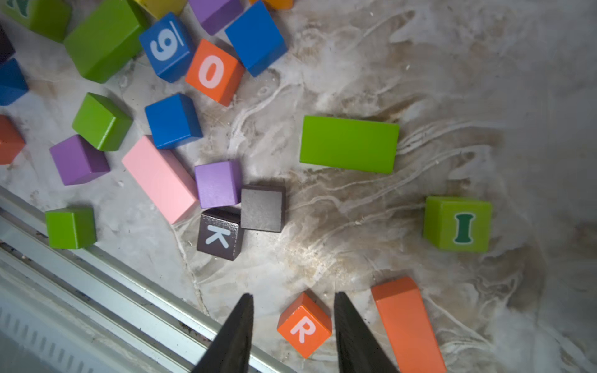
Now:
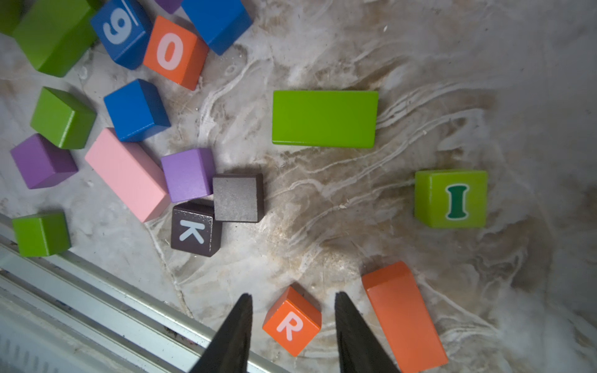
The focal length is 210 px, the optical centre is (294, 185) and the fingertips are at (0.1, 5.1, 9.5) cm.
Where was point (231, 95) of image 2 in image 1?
[261, 114]
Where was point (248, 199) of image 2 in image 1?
[273, 211]
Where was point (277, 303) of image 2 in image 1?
[291, 308]
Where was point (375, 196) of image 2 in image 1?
[388, 216]
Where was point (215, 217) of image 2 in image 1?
[241, 224]
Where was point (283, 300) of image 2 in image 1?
[298, 305]
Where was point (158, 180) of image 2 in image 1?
[189, 187]
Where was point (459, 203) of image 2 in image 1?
[466, 229]
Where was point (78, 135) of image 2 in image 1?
[114, 138]
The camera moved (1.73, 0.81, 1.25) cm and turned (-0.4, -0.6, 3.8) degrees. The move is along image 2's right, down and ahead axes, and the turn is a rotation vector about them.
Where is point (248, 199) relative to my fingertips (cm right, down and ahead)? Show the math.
In image 1: (273, 211)
Lens distortion: small
Corrected for the turn = (273, 211) rotated by (0.4, 0.6, -3.8) degrees = (277, 211)
Disparity in x = 277 - 248 = 29 px
Pixels from centre = 277 - 294 = -17 px
Depth = (focal length · move right - pixels from centre · move ahead) / disparity = (210 · 1.73 - (-17) · 1.25) / 29 = (363.3 - (-21.25)) / 29 = 384.55 / 29 = 13.3 cm
Right of the camera = (x - centre x) · depth / focal length = (248 - 294) · 13.3 / 210 = -2.9 cm
Down from the camera = (y - centre y) · depth / focal length = (199 - 185) · 13.3 / 210 = 0.9 cm
Offset = (right, down, depth) - fingertips = (-2.9, 0.9, 13.3) - (0.1, 5.1, 9.5) = (-3.0, -4.2, 3.8) cm
Between the fingers? no
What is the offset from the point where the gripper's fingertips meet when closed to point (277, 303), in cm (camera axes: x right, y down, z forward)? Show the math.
In image 1: (291, 308)
Lens distortion: small
Corrected for the turn = (291, 308) rotated by (0.4, 0.6, -3.8) degrees = (301, 306)
Disparity in x = 301 - 277 = 24 px
Pixels from centre = 301 - 294 = 7 px
Depth = (focal length · move right - pixels from centre · move ahead) / disparity = (210 · 1.73 - 7 · 1.25) / 24 = (363.3 - 8.75) / 24 = 354.55 / 24 = 14.8 cm
Right of the camera ≈ -1.2 cm
Down from the camera ≈ 7.8 cm
Offset = (right, down, depth) - fingertips = (-1.2, 7.8, 14.8) - (0.1, 5.1, 9.5) = (-1.3, 2.7, 5.3) cm
Between the fingers? no
